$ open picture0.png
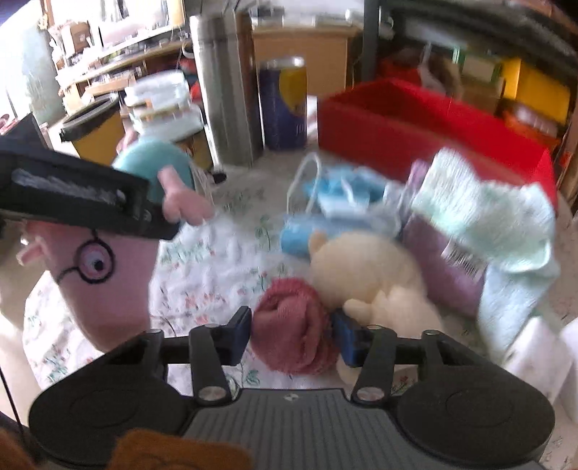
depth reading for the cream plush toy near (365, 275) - 13.3 centimeters
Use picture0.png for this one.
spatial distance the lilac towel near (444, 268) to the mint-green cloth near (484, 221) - 4.2 centimeters
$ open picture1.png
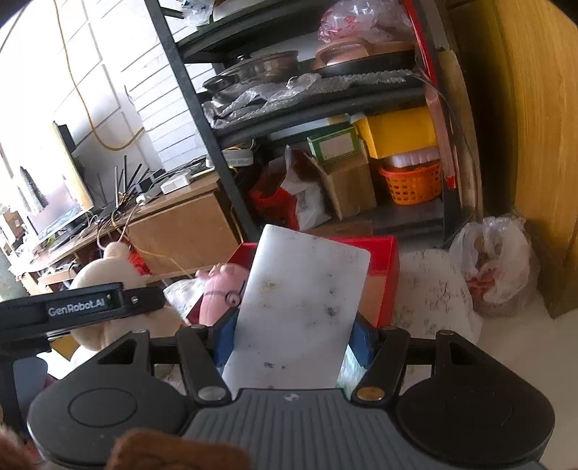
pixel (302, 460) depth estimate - 3.8 centimeters
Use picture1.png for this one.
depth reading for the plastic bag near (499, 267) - 42.8 centimeters
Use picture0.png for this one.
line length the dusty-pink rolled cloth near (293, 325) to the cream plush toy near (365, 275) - 4.6 centimeters
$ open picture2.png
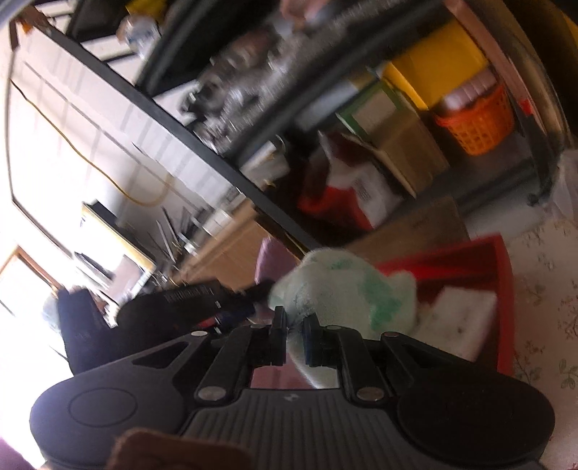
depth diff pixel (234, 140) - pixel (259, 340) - 37.1 centimeters
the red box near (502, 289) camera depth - 14.4 centimeters
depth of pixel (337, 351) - 8.5 centimeters
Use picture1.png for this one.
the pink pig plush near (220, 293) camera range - 31.5 centimeters
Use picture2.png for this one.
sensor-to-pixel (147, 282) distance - 130.6 centimeters
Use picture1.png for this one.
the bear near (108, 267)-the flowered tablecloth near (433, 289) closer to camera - the bear
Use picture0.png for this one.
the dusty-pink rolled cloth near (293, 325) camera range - 11.5 centimeters
